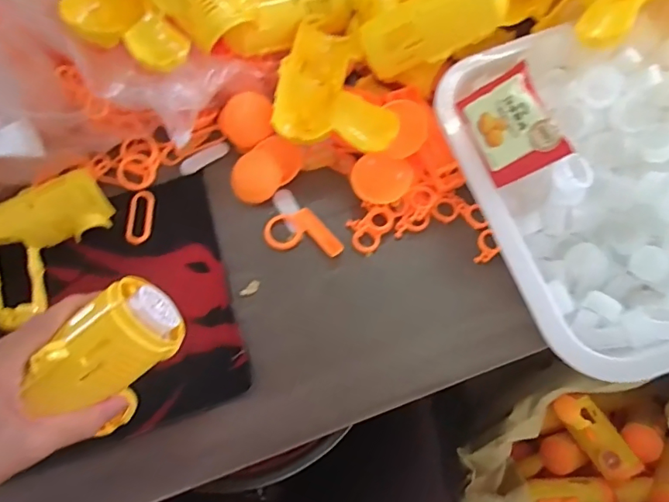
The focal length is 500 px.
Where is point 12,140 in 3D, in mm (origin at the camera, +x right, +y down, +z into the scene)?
(-295, -101, 489)

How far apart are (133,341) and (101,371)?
0.03m

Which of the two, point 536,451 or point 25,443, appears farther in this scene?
point 536,451

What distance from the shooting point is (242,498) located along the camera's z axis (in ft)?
1.99

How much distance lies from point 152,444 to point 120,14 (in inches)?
15.16

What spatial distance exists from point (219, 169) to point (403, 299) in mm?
231

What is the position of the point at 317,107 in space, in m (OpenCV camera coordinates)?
(-0.016, -0.143, 0.505)

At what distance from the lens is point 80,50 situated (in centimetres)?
45.3

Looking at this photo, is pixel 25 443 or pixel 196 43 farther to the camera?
pixel 196 43

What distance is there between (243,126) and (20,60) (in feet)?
0.69

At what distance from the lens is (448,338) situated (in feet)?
1.44

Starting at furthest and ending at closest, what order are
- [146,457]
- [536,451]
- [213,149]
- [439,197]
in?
[536,451] > [213,149] > [439,197] > [146,457]

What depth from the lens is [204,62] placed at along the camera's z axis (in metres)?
0.47

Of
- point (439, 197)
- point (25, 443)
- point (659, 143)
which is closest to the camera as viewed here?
point (25, 443)

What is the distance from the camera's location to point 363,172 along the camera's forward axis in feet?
1.52

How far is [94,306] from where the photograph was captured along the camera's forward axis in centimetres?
33.5

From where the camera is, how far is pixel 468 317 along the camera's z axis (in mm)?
438

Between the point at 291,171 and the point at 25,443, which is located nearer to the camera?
the point at 25,443

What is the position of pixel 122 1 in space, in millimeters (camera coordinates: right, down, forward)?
(-194, -231, 484)

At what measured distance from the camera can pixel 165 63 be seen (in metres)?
0.46

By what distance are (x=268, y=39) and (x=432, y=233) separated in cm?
25.3

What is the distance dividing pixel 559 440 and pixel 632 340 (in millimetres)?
518

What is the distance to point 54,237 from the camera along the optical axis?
49.3cm
